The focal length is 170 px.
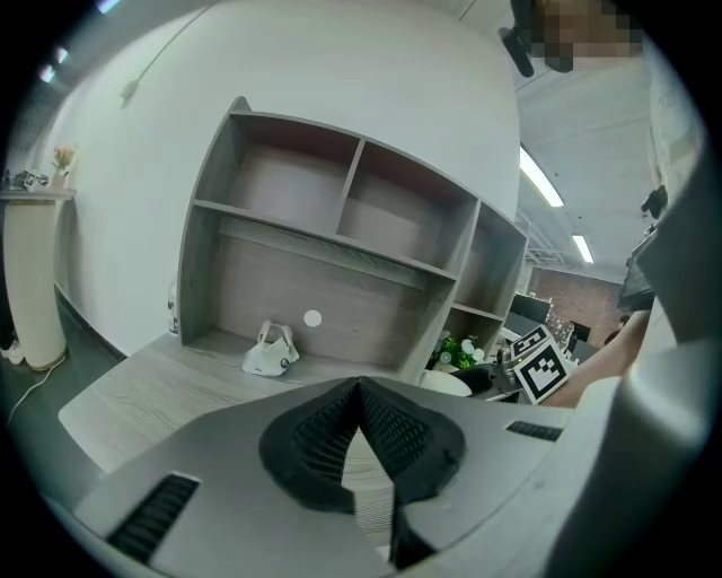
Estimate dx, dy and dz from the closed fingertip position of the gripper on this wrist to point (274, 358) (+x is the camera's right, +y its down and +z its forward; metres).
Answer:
(-0.213, 0.110, 0.247)

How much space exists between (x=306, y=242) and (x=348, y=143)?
0.255 m

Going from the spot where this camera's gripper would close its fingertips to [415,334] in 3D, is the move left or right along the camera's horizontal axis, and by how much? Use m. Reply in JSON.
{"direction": "right", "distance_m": 0.156}

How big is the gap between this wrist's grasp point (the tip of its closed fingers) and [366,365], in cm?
46.4

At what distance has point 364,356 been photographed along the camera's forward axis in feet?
1.763

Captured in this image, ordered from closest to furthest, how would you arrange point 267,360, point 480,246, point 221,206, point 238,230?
1. point 221,206
2. point 267,360
3. point 238,230
4. point 480,246

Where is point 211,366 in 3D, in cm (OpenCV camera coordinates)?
(-34.7, 17.8, 29.5)

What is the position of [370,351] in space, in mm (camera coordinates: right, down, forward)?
(28, 206, 537)

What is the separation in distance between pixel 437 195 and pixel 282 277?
490mm

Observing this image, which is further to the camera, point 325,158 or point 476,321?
point 476,321

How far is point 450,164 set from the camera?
458mm

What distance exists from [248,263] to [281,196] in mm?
200

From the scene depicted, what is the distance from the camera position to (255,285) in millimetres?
429

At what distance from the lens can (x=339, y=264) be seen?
1.484 ft

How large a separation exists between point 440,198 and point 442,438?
53.5 cm

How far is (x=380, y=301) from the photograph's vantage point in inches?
19.94

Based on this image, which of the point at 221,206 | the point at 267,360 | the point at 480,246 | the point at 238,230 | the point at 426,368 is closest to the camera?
the point at 221,206

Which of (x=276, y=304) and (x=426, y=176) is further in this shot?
(x=276, y=304)

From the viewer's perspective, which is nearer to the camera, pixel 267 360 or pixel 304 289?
pixel 267 360

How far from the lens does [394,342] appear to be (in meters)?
0.547

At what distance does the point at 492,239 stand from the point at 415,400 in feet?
2.312

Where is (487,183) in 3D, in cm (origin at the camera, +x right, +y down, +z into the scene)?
(47.7, -40.2, 49.6)

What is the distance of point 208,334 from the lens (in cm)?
38.4

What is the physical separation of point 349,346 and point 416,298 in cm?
26.2

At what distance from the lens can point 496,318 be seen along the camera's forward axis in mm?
453

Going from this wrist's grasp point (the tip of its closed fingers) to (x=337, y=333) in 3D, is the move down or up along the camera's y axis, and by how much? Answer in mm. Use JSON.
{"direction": "down", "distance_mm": 82}

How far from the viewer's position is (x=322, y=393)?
86 mm
